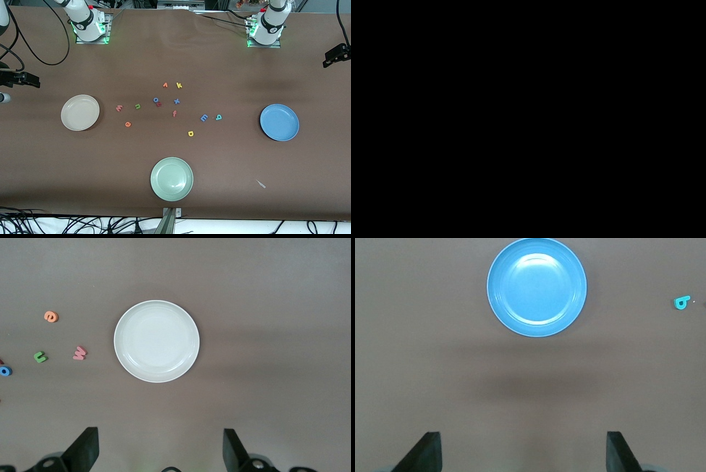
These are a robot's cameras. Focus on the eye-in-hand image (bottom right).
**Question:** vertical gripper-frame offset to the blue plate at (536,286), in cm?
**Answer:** up 11.8 centimeters

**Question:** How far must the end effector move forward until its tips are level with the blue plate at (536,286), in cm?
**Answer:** 42.0 centimeters

